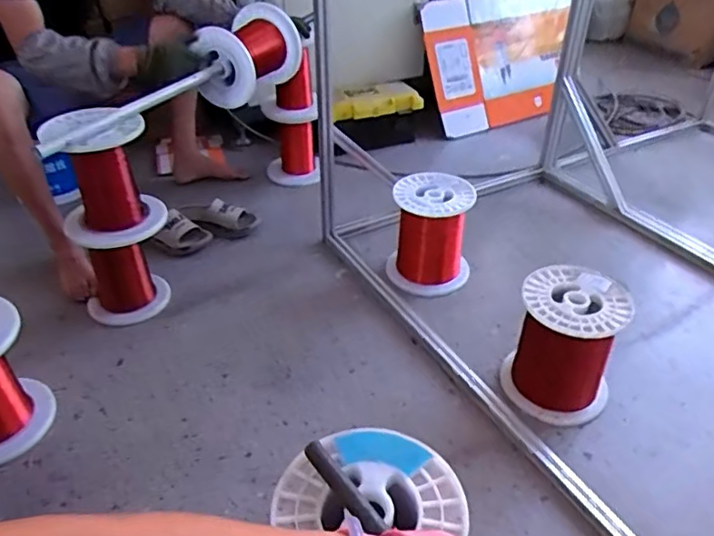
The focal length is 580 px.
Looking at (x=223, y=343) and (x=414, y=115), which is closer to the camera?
(x=223, y=343)

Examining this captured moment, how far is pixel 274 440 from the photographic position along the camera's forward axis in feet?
3.550

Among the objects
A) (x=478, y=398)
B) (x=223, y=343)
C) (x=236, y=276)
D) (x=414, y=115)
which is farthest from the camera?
(x=414, y=115)

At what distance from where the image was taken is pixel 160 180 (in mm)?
1934

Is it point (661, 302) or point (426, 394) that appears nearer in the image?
point (426, 394)

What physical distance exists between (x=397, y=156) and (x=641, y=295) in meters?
0.996

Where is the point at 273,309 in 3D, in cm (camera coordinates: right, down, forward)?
(-19.8, 9.8, 138.6)

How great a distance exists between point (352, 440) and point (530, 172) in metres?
1.513

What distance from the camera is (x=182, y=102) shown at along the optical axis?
1.733 metres

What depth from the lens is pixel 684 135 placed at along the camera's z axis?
2.085 m

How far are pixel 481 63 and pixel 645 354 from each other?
1.319 meters

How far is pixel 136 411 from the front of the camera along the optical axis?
114.8 cm

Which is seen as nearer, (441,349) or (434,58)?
(441,349)

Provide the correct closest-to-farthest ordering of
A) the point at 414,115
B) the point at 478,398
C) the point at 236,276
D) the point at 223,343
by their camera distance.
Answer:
the point at 478,398 → the point at 223,343 → the point at 236,276 → the point at 414,115

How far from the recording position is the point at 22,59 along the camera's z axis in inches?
56.82

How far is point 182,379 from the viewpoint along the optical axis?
3.929 feet

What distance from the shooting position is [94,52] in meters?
1.349

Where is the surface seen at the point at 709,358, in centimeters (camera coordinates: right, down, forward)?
(76.7, 19.7, 126.8)

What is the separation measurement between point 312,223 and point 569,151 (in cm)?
92.4

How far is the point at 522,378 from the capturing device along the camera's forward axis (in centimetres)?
114.1

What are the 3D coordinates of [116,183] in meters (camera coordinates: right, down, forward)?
(-0.502, -0.176, 1.217)

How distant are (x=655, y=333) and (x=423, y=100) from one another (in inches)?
43.30

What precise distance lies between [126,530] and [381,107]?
1.772 metres
